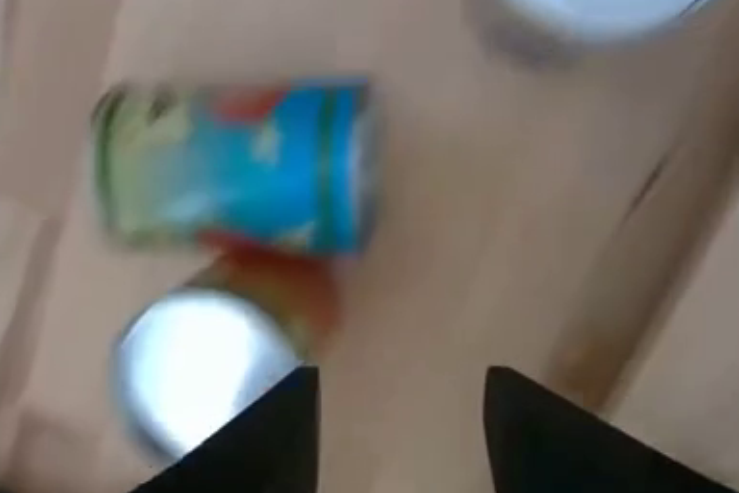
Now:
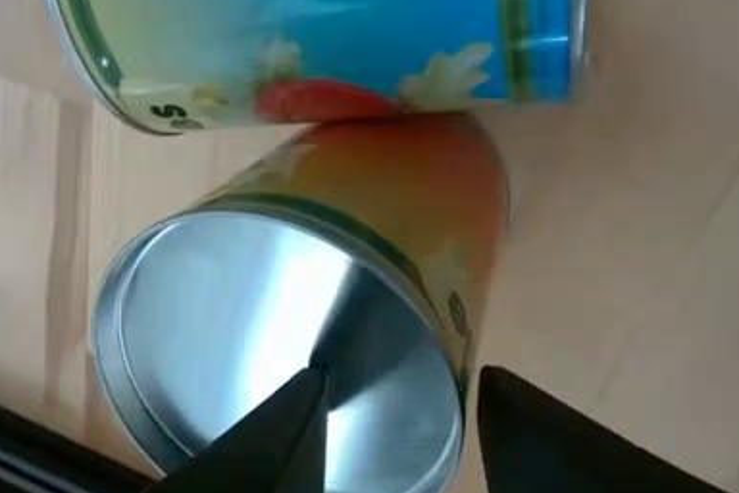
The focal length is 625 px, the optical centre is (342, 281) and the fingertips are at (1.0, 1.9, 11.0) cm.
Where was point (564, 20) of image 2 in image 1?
[349, 206]
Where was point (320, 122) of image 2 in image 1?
[229, 251]
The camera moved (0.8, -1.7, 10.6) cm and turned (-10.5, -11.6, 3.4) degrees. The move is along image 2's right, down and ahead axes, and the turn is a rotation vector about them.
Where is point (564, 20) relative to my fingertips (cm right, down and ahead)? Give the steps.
Same point in image 1: (349, 206)
Lens distortion: small
With the camera's turn undone = (349, 206) rotated by (10.5, 11.6, -3.4) degrees = (472, 78)
Disparity in x = 472 - 564 = -92 px
Pixels from centre = 472 - 342 = 130 px
Depth = (focal length · move right - pixels from centre · move ahead) / disparity = (625 · 0.8 - 130 · 10.6) / (-92) = (500 - 1378) / (-92) = -878 / (-92) = 9.5 cm
Right of the camera = (x - centre x) · depth / focal length = (564 - 342) · 9.5 / 625 = 3.4 cm
Down from the camera = (y - centre y) · depth / focal length = (20 - 281) · 9.5 / 625 = -4.0 cm
From the fingertips = (right, down, depth) - fingertips = (3.4, -4.0, 9.5) - (1.0, 1.9, 11.0) = (2.4, -5.9, -1.5) cm
Would the fingertips close on that exact spot? no
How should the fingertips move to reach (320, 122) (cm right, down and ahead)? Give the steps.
Same point in image 1: (229, 251)
Lens distortion: small
With the camera's turn undone = (229, 251) rotated by (10.5, 11.6, -3.4) degrees = (351, 138)
Disparity in x = 351 - 320 = 31 px
Pixels from centre = 351 - 342 = 9 px
Depth = (focal length · move right - pixels from centre · move ahead) / disparity = (625 · 0.8 - 9 · 10.6) / 31 = (500 - 95.4) / 31 = 404.6 / 31 = 13.1 cm
Right of the camera = (x - centre x) · depth / focal length = (320 - 342) · 13.1 / 625 = -0.5 cm
Down from the camera = (y - centre y) · depth / focal length = (122 - 281) · 13.1 / 625 = -3.3 cm
From the fingertips = (right, down, depth) - fingertips = (-0.5, -3.3, 13.1) - (1.0, 1.9, 11.0) = (-1.5, -5.2, 2.1) cm
Would the fingertips close on that exact spot? no
